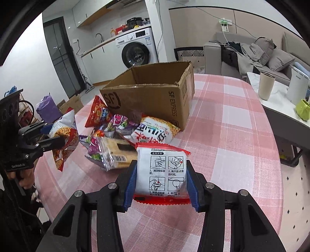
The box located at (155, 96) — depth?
Around 19.5 cm
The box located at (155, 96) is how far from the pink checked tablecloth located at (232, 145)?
Around 16.2 cm
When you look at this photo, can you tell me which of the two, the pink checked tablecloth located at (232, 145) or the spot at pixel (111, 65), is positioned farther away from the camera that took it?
The spot at pixel (111, 65)
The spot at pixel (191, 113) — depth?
Around 26.9 cm
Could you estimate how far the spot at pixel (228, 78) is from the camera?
Around 39.4 cm
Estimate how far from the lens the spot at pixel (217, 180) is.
Around 15.2 cm
